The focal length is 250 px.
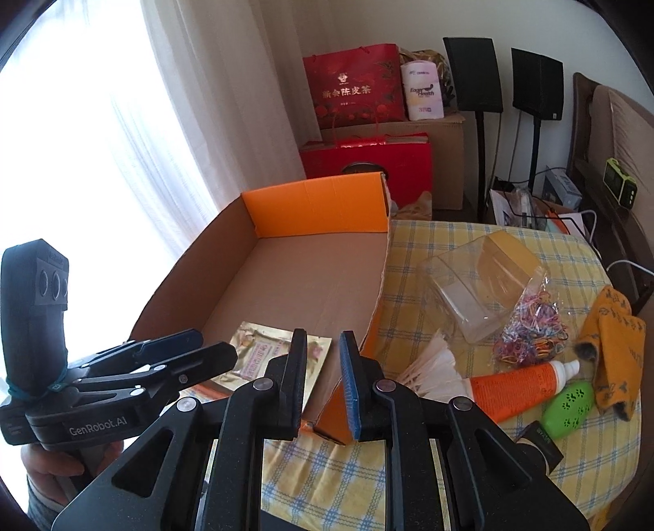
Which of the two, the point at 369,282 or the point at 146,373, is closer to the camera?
the point at 146,373

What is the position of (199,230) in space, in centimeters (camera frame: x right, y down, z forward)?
(-20.6, -6.9, 39.1)

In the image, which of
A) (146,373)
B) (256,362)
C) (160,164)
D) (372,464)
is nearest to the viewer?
(146,373)

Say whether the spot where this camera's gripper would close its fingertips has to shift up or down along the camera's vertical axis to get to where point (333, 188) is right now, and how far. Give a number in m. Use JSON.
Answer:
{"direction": "up", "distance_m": 0.151}

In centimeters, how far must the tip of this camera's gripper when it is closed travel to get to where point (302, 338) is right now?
2.4

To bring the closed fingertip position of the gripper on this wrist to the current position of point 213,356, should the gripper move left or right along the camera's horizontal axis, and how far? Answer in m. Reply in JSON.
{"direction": "left", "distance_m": 0.062}

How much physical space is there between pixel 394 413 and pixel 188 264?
12.59 inches

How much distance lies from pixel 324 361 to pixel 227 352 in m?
0.12

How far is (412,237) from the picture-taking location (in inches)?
13.35

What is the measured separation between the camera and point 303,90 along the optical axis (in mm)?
507

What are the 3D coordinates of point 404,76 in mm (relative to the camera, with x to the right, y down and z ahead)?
(208, -480, 455)

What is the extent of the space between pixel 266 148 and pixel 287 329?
0.36 meters

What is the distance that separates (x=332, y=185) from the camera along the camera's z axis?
0.33 meters

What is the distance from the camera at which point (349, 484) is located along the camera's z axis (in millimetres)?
149

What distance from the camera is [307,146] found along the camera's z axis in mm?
592

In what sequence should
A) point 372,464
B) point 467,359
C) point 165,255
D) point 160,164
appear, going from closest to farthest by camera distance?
point 372,464, point 467,359, point 160,164, point 165,255

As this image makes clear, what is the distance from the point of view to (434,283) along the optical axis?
0.20 metres

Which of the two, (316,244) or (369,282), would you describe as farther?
(316,244)

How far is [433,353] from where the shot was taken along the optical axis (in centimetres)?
16.3

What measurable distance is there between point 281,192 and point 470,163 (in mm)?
777

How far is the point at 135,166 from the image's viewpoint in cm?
27.7

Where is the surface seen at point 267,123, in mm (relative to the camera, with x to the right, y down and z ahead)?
(-102, -283, 417)

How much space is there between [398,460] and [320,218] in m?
0.35

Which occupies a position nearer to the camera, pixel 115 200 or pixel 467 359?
pixel 467 359

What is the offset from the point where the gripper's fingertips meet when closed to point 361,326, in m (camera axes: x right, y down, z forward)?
(0.043, 0.022, 0.128)

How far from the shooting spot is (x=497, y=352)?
0.18 m
